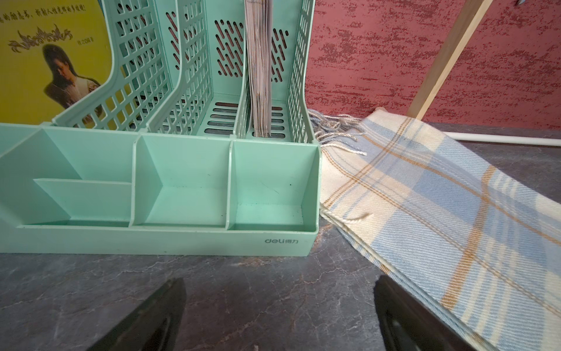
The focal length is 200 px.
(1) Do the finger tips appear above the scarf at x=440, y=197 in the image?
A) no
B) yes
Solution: A
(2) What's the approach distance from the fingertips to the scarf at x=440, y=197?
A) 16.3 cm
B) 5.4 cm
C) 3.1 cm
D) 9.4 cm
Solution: A
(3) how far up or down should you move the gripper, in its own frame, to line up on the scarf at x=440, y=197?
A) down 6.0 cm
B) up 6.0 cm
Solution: A
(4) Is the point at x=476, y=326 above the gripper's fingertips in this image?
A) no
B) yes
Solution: A
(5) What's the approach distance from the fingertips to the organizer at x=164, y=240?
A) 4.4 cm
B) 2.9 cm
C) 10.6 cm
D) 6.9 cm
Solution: D
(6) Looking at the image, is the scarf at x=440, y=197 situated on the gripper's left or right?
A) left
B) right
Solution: B
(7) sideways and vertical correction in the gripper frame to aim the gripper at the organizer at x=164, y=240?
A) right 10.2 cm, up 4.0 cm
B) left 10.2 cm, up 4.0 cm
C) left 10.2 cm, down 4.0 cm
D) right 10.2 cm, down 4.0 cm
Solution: C
